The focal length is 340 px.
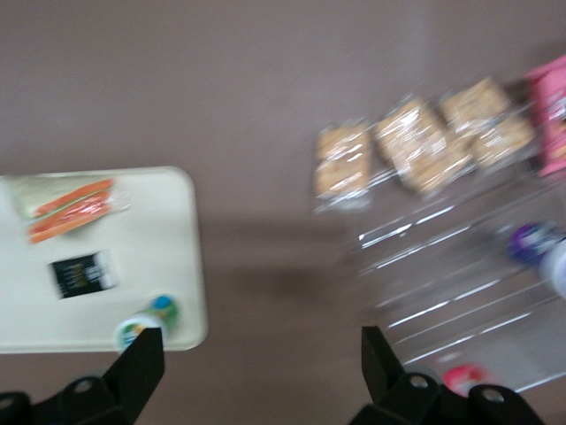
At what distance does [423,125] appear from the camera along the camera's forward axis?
0.408 metres

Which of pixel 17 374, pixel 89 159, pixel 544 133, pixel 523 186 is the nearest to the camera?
pixel 544 133

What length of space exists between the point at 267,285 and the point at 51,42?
1.445ft

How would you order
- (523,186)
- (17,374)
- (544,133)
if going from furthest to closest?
1. (17,374)
2. (523,186)
3. (544,133)

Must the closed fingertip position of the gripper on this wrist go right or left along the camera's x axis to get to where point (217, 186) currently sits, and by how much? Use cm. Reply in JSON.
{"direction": "left", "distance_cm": 8.6}

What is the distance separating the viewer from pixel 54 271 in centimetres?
47.0

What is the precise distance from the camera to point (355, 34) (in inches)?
16.90

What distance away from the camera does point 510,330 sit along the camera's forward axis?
474 mm

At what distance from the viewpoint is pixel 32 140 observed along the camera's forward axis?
1.557 feet

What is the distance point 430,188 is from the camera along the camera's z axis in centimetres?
40.4

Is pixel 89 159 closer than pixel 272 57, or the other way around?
pixel 272 57

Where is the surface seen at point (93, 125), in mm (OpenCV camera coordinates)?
(-267, -121, 467)

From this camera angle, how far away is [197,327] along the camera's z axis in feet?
1.636

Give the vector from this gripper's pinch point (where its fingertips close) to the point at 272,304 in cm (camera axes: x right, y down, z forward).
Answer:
(-1.1, 7.8, 33.6)

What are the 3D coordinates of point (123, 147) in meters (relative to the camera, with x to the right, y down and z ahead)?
(-0.226, -0.091, 0.469)

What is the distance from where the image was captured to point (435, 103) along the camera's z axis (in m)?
0.435

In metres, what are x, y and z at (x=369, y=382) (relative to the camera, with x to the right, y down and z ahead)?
(0.030, 0.063, 0.125)

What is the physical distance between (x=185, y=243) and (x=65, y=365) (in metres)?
0.283

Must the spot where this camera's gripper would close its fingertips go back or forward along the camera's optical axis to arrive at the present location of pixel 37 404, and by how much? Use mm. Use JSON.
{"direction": "back", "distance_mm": 57}

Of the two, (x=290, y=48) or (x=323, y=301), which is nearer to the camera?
(x=290, y=48)

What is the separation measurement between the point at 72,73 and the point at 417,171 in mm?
472

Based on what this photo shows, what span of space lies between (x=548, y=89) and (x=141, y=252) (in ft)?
1.780

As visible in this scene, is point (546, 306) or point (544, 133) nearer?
point (544, 133)

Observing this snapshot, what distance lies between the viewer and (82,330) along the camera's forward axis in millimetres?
513

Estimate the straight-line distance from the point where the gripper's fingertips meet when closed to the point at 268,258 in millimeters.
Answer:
326

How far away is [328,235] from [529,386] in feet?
1.090

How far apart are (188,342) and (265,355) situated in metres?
0.116
